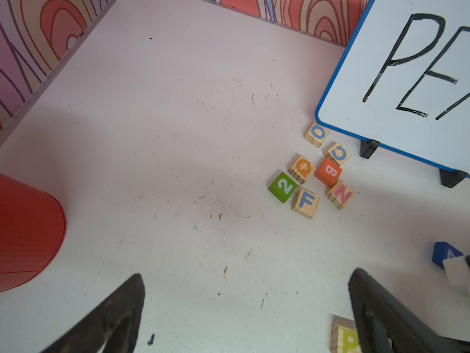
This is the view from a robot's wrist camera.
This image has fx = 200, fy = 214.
Operator: Lateral shift needed to align the end effector with the block at (283,186)?
Robot: About 2.5 inches right, I think.
Operator: Horizontal alignment with the plain blue cube at (444,251) requires moving which way, left or right?
Robot: That's right.
Operator: Determine if the end effector, advanced 4 inches along its pointing direction, would still be short of the block at (283,186).
Robot: Yep.
